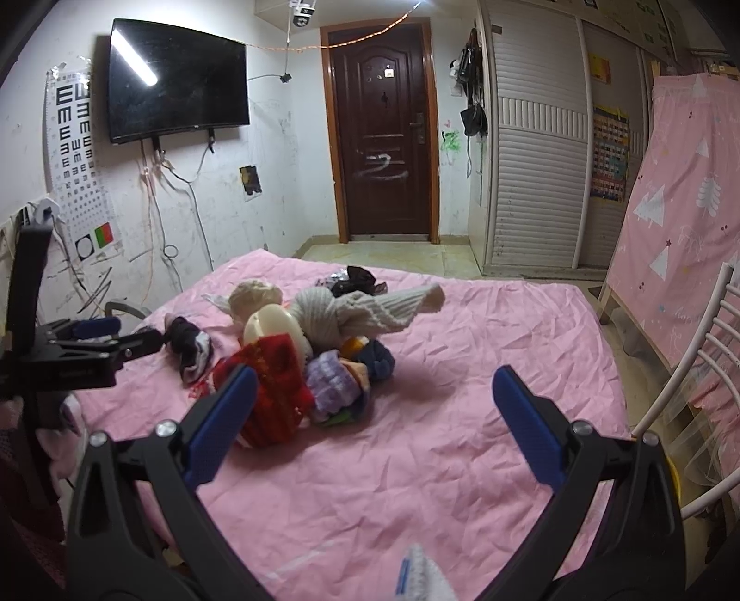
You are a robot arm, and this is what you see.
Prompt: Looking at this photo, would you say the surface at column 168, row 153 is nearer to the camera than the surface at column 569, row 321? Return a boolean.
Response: false

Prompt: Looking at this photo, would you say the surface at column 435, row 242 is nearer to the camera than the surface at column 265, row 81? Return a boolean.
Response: false

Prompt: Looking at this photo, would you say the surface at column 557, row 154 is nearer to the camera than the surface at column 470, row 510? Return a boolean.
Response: false

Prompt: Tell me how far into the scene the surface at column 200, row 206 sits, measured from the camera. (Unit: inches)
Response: 45.6

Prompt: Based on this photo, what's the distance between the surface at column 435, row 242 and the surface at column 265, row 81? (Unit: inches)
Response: 76.4

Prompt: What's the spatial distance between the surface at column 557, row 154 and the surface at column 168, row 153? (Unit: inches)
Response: 84.1

